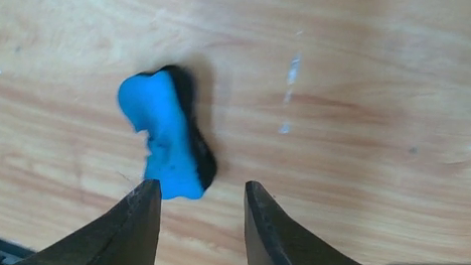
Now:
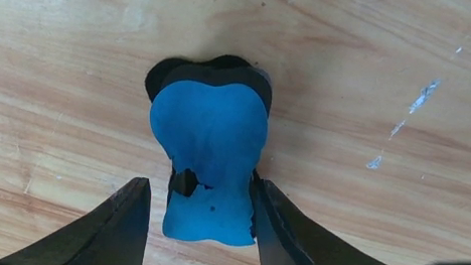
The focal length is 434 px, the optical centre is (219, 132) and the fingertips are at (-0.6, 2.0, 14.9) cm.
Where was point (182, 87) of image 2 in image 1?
[132, 81]
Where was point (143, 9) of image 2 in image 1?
[120, 47]
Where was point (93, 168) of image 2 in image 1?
[114, 161]
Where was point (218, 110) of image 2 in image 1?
[156, 92]
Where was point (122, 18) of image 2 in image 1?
[111, 55]
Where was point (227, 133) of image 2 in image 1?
[164, 107]
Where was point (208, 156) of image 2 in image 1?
[156, 125]
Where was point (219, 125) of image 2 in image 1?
[158, 102]
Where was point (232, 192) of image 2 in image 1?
[179, 150]
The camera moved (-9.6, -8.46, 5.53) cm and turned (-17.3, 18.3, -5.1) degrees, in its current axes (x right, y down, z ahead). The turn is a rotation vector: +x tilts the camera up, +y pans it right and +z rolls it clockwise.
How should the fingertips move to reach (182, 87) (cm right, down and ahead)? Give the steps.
Same point in image 1: (132, 81)
Lens distortion: small
With the camera's turn undone = (132, 81) rotated by (17.3, -18.3, 5.1) degrees = (-33, -97)
Parallax in x = -33 − 182 = -215 px
Pixels from centre = -33 − 219 = -252 px
Depth = (focal length × move right − pixels from centre × move ahead) / parallax = (434 × (-9.6) − (-252) × 5.53) / (-215) = (-4166.4 − (-1393.56)) / (-215) = -2772.84 / (-215) = 12.9 cm
Right of the camera = (x − centre x) × depth / focal length = (182 − 219) × 12.9 / 434 = -1.1 cm
Down from the camera = (y − centre y) × depth / focal length = (87 − 132) × 12.9 / 434 = -1.3 cm
From the fingertips = (right, down, depth) − fingertips = (-1.1, -1.3, 12.9) − (-0.6, 2.0, 14.9) = (-0.5, -3.3, -2.0) cm
Between the fingers? no
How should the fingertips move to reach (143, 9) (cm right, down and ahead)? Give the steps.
Same point in image 1: (120, 47)
Lens distortion: small
With the camera's turn undone = (120, 47) rotated by (17.3, -18.3, 5.1) degrees = (-52, -148)
Parallax in x = -52 − 143 = -195 px
Pixels from centre = -52 − 219 = -271 px
Depth = (focal length × move right − pixels from centre × move ahead) / parallax = (434 × (-9.6) − (-271) × 5.53) / (-195) = (-4166.4 − (-1498.63)) / (-195) = -2667.77 / (-195) = 13.7 cm
Right of the camera = (x − centre x) × depth / focal length = (143 − 219) × 13.7 / 434 = -2.4 cm
Down from the camera = (y − centre y) × depth / focal length = (9 − 132) × 13.7 / 434 = -3.9 cm
From the fingertips = (right, down, depth) − fingertips = (-2.4, -3.9, 13.7) − (-0.6, 2.0, 14.9) = (-1.8, -5.9, -1.2) cm
Between the fingers? no
